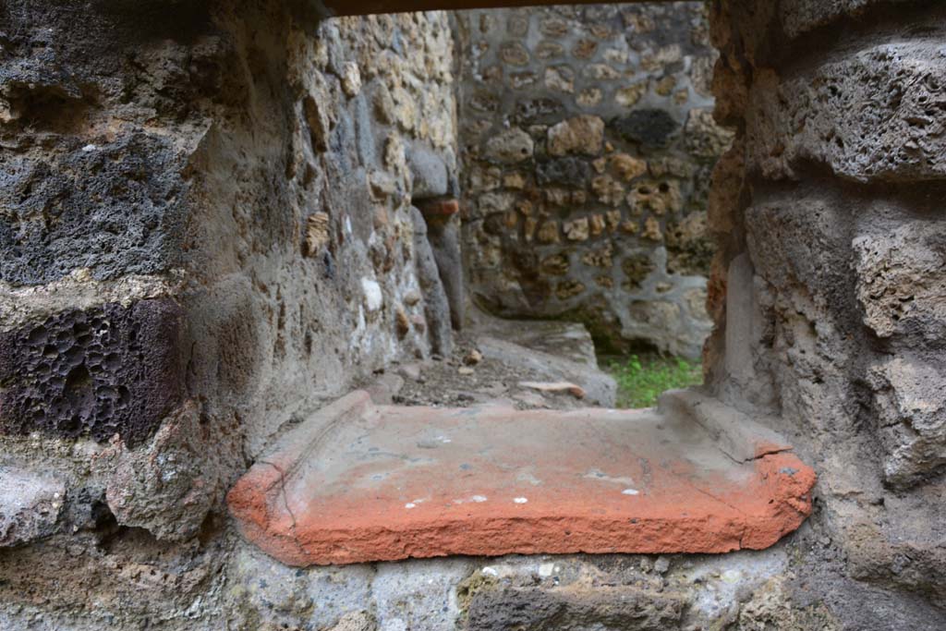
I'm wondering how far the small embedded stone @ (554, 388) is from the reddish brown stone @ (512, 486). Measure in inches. around 20.0 inches
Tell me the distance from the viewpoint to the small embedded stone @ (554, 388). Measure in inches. around 52.5 inches
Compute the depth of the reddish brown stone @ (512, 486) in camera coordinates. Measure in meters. around 0.834 meters
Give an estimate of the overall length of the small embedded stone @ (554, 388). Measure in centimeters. around 9.1 centimeters
